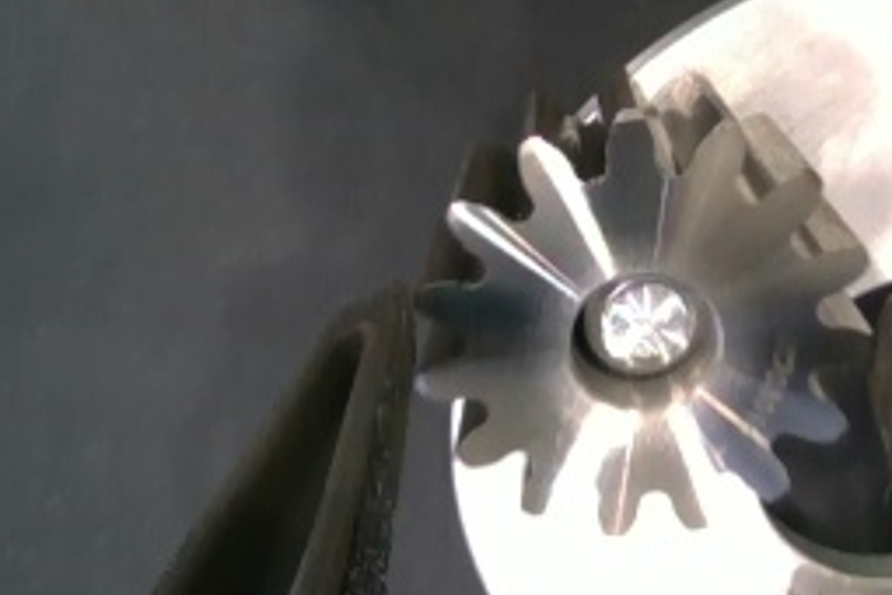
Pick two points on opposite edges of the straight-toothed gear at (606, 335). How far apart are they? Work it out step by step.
True size ≈ 4.6 cm
Edges: (444, 397), (853, 242)
Apparent size = √((853 − 444)² + (397 − 242)²) = 437 px
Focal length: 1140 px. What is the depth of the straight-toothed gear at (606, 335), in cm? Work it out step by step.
Depth = focal length × true size ÷ apparent size = 1140 × 4.6 ÷ 437 = 12.0 cm
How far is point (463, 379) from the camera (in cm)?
12.2
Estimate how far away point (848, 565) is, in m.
0.179
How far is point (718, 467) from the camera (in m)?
0.127
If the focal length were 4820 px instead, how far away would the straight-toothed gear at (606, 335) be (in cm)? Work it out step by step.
Depth = focal length × true size ÷ apparent size = 4820 × 4.6 ÷ 437 = 50.7 cm
